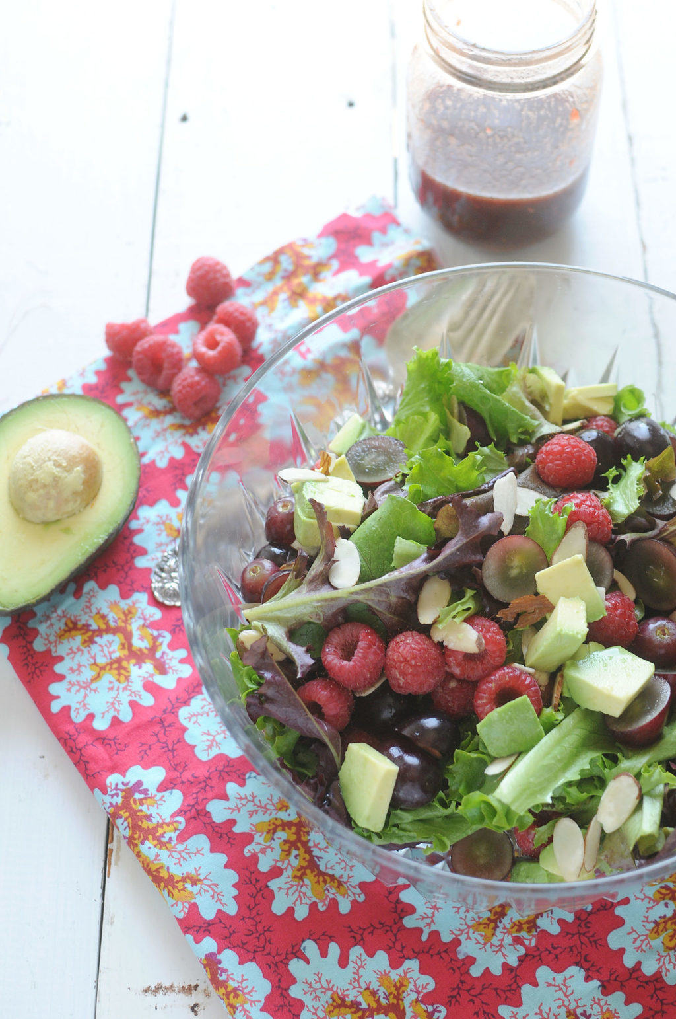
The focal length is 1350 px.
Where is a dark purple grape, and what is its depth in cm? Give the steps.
Position in the image: (411, 772)
Edge pixels: (394, 736), (426, 802)
Span in pixels = √((426 - 394)² + (802 - 736)²) = 73 px
Real span ≈ 2.2 cm
Depth = focal length · real span / span in pixels = 1350 · 2.2 / 73 = 40.7 cm
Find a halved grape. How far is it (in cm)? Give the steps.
Position in the image: (512, 567)
Edge pixels: (493, 596), (533, 539)
Span in pixels = √((533 - 493)² + (596 - 539)²) = 70 px
Real span ≈ 2.1 cm
Depth = focal length · real span / span in pixels = 1350 · 2.1 / 70 = 40.5 cm
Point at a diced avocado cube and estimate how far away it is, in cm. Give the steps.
Position in the image: (606, 680)
Edge pixels: (563, 687), (653, 671)
Span in pixels = √((653 - 563)² + (687 - 671)²) = 91 px
Real span ≈ 2.7 cm
Depth = focal length · real span / span in pixels = 1350 · 2.7 / 91 = 40.1 cm
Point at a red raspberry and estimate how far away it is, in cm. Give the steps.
Position in the image: (353, 655)
Edge pixels: (343, 622), (364, 689)
Span in pixels = √((364 - 343)² + (689 - 622)²) = 70 px
Real span ≈ 2.1 cm
Depth = focal length · real span / span in pixels = 1350 · 2.1 / 70 = 40.5 cm
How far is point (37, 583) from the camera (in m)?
0.50
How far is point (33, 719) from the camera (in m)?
0.50
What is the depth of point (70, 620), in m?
0.51
